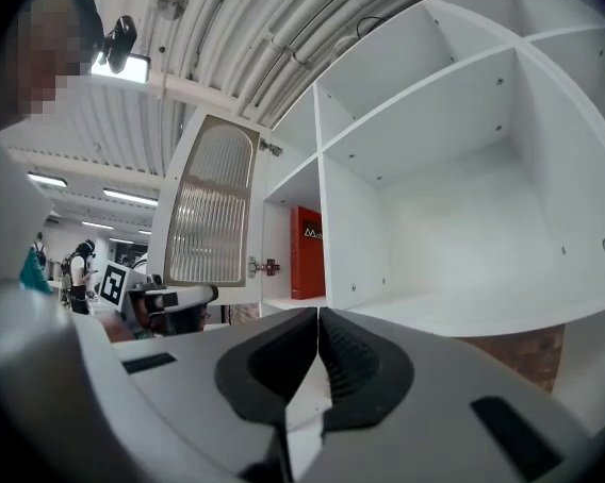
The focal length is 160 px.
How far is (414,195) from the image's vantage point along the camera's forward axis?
1.144 feet

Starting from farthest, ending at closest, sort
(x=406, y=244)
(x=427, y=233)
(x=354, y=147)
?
(x=406, y=244), (x=427, y=233), (x=354, y=147)

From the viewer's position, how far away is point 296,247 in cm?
42.6

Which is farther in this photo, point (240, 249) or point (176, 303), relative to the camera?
point (240, 249)

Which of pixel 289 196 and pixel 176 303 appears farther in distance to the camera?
pixel 289 196

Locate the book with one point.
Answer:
(307, 251)

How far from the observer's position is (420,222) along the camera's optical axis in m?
0.338

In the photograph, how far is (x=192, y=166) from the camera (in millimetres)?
401

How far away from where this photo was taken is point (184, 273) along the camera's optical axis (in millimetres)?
357

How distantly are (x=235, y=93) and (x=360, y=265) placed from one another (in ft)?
5.966

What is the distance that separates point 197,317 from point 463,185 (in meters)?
0.571

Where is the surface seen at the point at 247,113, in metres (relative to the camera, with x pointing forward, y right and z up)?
(1.174, -0.517, 1.137)

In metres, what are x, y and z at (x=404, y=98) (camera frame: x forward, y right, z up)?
(0.161, 0.149, 0.215)

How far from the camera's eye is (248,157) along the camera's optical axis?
20.05 inches

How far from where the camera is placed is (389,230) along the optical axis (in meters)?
0.405

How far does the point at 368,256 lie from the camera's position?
32.9cm

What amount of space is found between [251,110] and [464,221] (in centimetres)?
171.9

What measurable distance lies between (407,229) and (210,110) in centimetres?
76.0
